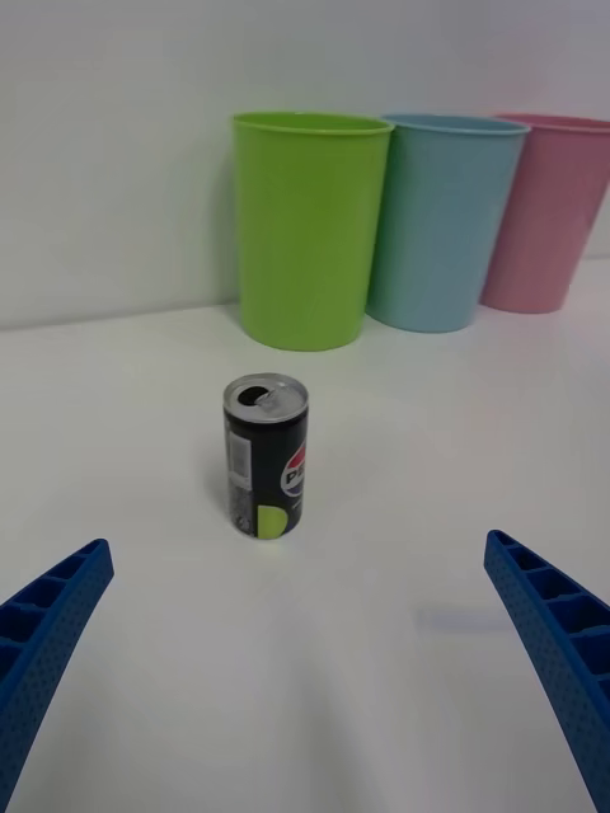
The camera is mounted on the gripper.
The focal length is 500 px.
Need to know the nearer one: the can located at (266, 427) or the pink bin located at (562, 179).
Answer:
The can.
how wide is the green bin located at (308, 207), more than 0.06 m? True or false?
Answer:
True.
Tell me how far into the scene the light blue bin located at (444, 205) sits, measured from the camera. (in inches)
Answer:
~20.6 in.
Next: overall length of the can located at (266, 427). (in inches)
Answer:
~4.4 in.
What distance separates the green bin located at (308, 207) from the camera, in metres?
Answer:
~0.472 m.
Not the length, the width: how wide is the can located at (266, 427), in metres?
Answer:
~0.049 m.
